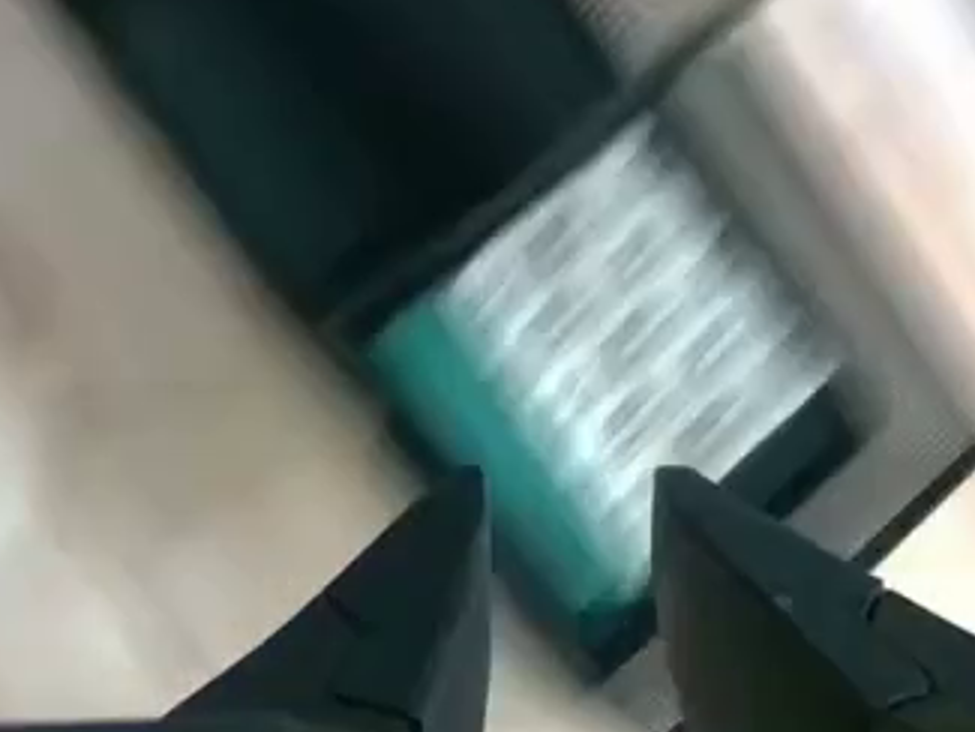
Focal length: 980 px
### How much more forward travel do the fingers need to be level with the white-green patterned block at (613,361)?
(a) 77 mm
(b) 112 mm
b

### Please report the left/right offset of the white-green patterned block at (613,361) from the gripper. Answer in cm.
1.5 cm to the right

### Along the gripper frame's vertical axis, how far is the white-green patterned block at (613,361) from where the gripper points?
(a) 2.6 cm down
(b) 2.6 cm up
a

